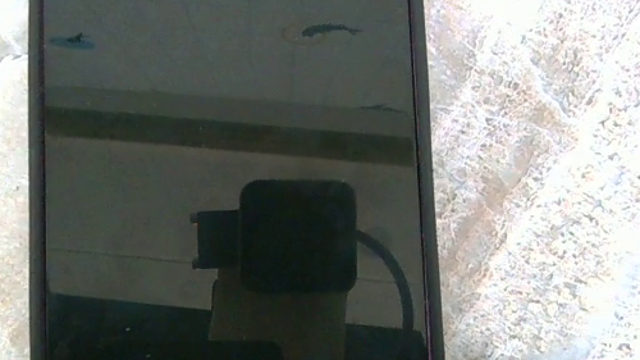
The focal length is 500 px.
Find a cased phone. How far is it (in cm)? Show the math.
Position in the image: (229, 222)
Endpoints: (31, 216), (433, 208)
Size in pixels = sqrt((433 - 31)^2 + (216 - 208)^2) = 402 px
Physical size: about 7.5 cm
Distance from the camera = focal length * physical size / size in pixels = 500 * 7.5 / 402 = 9.3 cm
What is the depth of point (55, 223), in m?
0.09
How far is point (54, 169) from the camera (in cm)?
9.3
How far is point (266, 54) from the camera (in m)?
0.09
